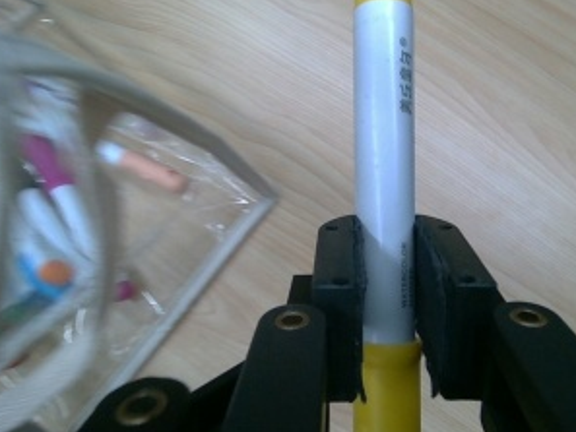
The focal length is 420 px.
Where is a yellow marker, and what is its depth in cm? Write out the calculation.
Position in the image: (386, 417)
Opposite edges: (361, 220), (412, 220)
Size in the image = 412 - 361 = 51 px
Actual size: about 1.2 cm
Distance = focal length * actual size / size in the image = 420 * 1.2 / 51 = 9.9 cm
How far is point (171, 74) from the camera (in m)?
0.316
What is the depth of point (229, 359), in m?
0.276
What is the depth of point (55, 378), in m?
0.141
